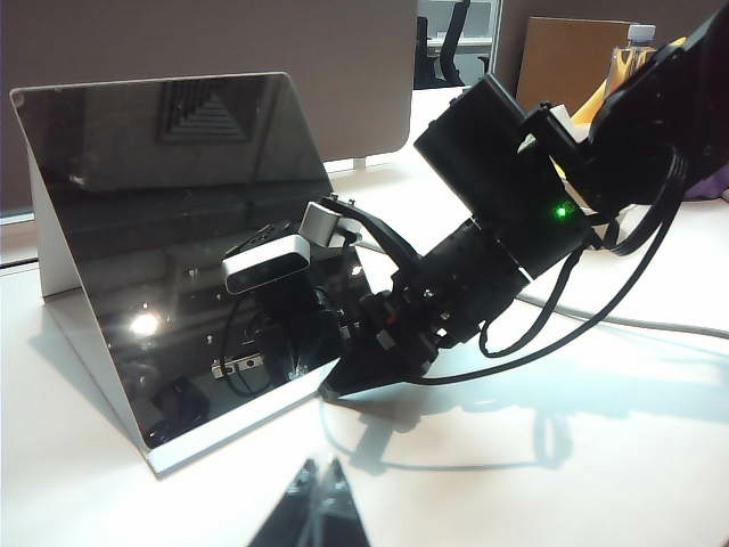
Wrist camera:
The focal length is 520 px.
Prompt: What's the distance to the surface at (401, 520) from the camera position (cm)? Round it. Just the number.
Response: 27

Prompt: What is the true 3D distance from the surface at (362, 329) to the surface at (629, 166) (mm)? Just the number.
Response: 178

